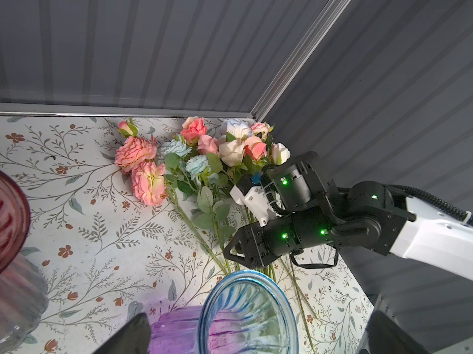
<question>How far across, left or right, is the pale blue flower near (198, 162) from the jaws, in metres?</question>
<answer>0.124 metres left</answer>
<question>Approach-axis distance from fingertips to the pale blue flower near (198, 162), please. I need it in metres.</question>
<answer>0.394 metres</answer>
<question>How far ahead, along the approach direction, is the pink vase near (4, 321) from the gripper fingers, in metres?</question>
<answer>0.071 metres</answer>
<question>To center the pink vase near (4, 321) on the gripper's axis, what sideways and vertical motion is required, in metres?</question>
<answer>0.224 metres left, then 0.093 metres down</answer>
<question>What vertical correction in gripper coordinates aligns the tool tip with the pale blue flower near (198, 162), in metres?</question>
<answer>0.061 metres down</answer>
